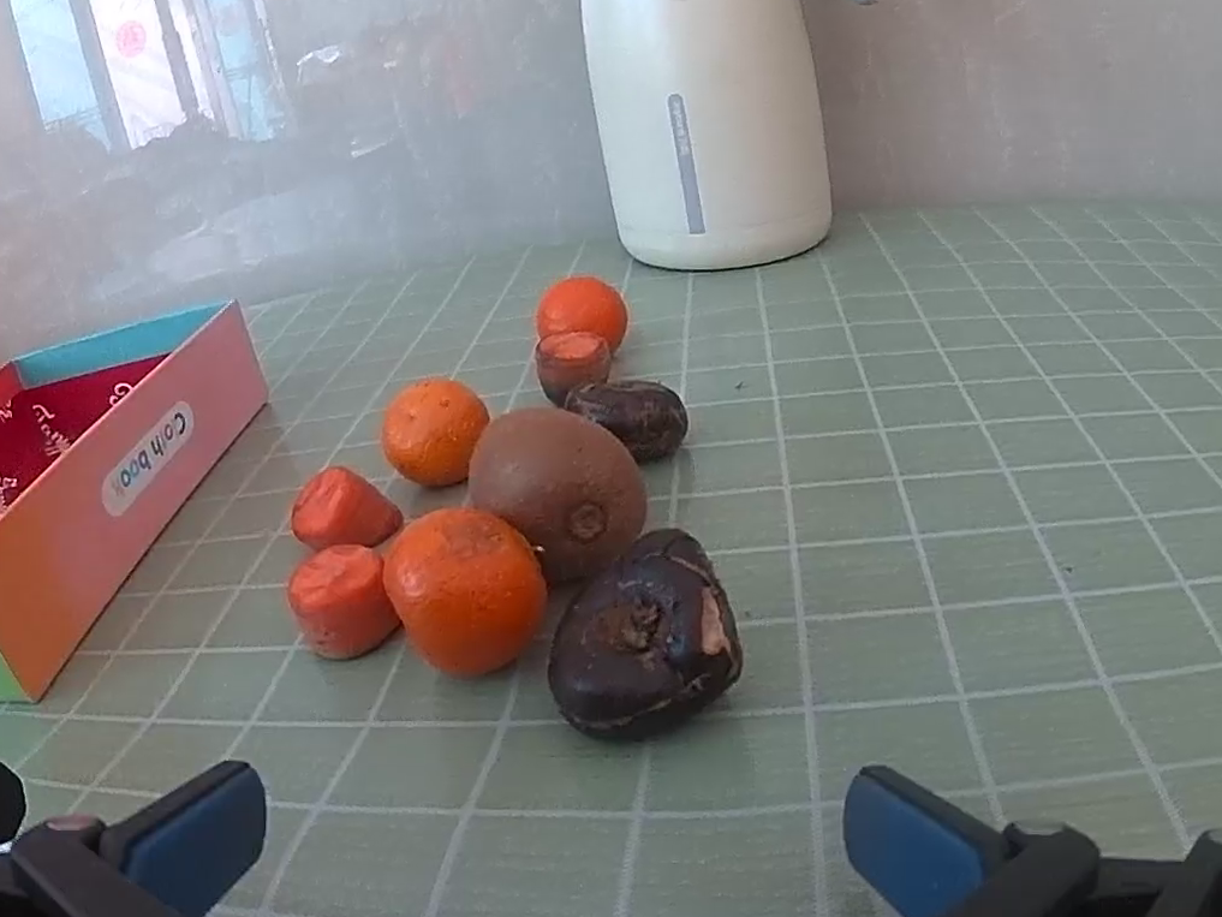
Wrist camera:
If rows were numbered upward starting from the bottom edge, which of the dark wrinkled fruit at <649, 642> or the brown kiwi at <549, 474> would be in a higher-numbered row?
The brown kiwi

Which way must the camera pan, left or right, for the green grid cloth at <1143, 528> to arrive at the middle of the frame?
Right

